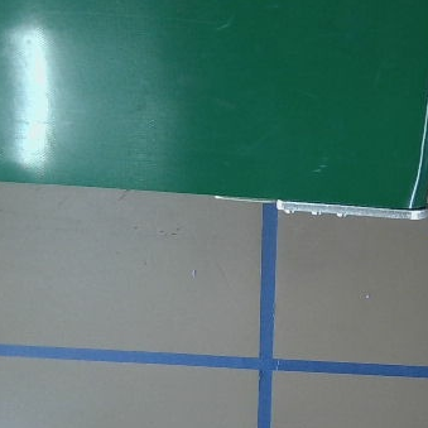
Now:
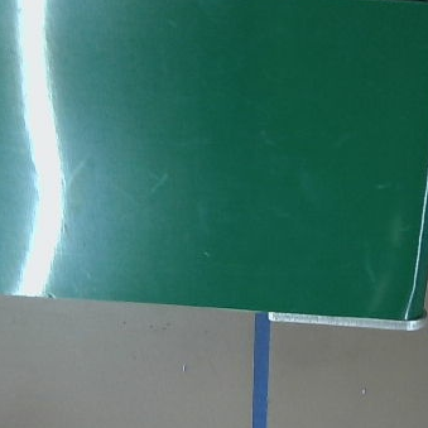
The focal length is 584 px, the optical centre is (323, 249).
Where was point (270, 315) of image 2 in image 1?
[277, 208]
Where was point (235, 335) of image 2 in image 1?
[243, 241]
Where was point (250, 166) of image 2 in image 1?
[260, 51]
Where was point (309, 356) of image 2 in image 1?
[315, 262]
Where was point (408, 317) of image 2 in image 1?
[412, 206]
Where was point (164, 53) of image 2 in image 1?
out of view
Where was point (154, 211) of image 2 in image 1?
[166, 98]
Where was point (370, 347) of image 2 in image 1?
[374, 253]
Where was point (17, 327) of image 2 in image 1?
[30, 232]
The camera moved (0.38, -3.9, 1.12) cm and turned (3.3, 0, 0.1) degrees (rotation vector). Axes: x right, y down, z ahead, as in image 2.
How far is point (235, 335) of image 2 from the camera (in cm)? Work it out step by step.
Same point in image 1: (243, 241)
Lens distortion: small
Without the rotation = (243, 241) rotated by (-3.3, 0, -0.1) degrees = (243, 275)
Disparity in y = 275 - 335 = -60 px
Pixels from centre = 275 - 249 = 26 px
Depth = (focal length * move down - pixels from centre * move ahead) / disparity = (584 * (-3.9) - 26 * 1.12) / (-60) = (-2277.6 - 29.12) / (-60) = -2306.72 / (-60) = 38.4 cm
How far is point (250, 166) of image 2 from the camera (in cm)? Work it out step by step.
Same point in image 1: (260, 51)
Lens distortion: small
Without the rotation = (260, 51) rotated by (-3.3, 0, -0.1) degrees = (261, 88)
Disparity in y = 88 - 166 = -78 px
Pixels from centre = 88 - 249 = -161 px
Depth = (focal length * move down - pixels from centre * move ahead) / disparity = (584 * (-3.9) - (-161) * 1.12) / (-78) = (-2277.6 - (-180.32)) / (-78) = -2097.28 / (-78) = 26.9 cm
